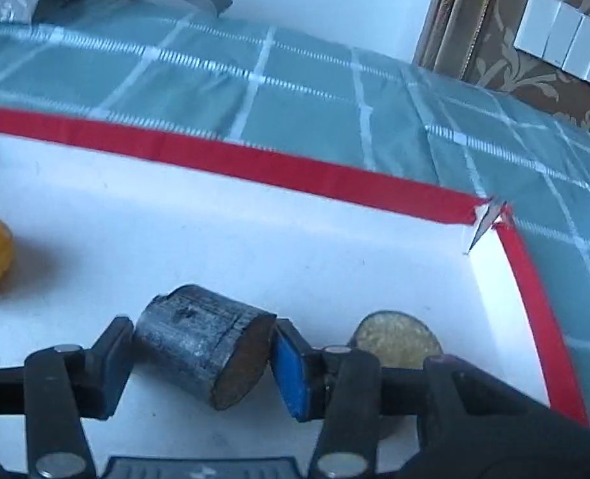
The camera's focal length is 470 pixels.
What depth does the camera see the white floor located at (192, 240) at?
About 0.214 m
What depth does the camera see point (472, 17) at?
About 0.554 m
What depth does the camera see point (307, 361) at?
About 0.102 m
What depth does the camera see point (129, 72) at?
About 0.339 m
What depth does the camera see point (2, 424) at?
About 0.121 m
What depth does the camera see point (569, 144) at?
About 0.488 m
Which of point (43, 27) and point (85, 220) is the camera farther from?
Point (43, 27)
